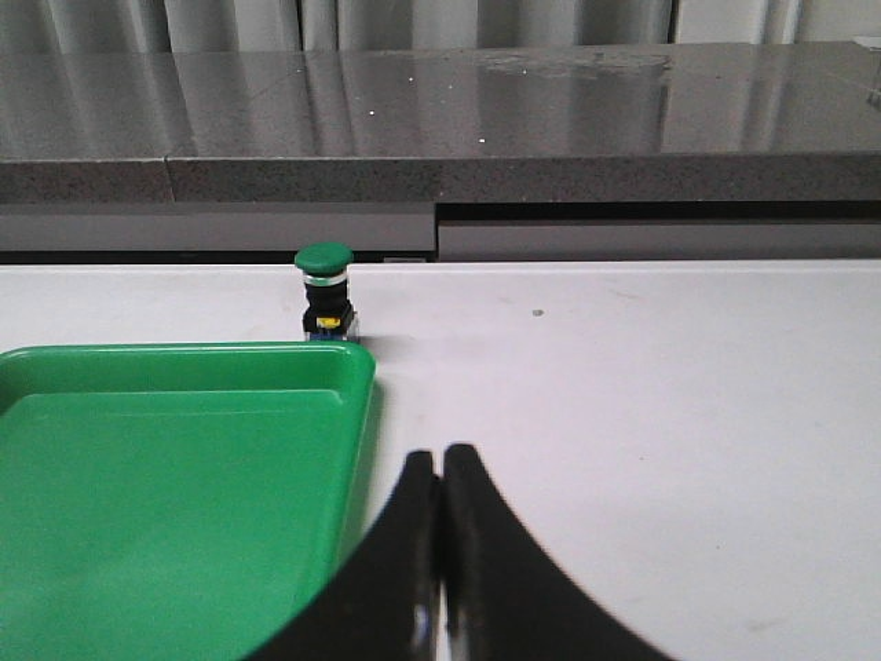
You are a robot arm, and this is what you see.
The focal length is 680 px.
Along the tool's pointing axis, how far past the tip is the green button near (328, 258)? 324 mm.
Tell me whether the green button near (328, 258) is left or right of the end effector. Left.
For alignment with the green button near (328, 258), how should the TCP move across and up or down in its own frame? Left: 75 mm / down: 48 mm.
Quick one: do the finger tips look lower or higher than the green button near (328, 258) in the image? Lower.
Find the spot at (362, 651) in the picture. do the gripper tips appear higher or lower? Higher.
